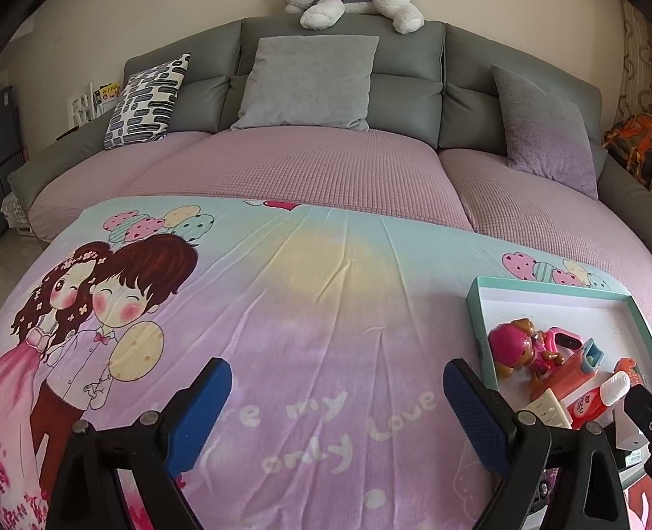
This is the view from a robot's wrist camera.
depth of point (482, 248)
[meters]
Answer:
0.310 m.
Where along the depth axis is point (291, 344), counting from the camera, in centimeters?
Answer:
21.0 cm.
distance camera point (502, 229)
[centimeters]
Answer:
39.8 cm.
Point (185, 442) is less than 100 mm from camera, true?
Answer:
Yes.
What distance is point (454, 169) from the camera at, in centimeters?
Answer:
65.0 cm.
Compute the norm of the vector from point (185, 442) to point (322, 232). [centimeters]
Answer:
27.5 cm.
